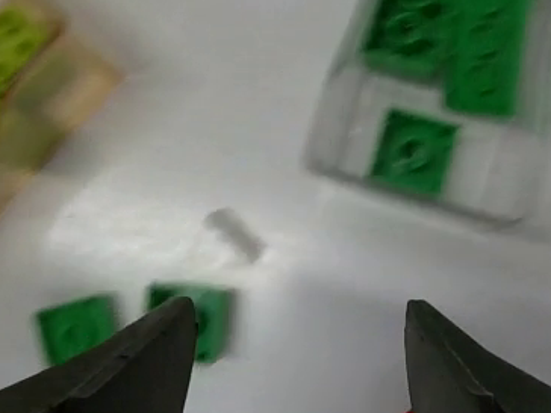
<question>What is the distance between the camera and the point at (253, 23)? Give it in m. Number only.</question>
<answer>0.282</answer>
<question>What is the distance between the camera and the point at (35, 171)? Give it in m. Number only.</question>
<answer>0.289</answer>
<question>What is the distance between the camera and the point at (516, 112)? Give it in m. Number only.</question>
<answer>0.262</answer>
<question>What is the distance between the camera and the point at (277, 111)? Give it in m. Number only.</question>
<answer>0.276</answer>
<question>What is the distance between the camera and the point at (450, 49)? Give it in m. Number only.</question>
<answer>0.244</answer>
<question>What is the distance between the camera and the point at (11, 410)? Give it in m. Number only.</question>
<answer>0.079</answer>
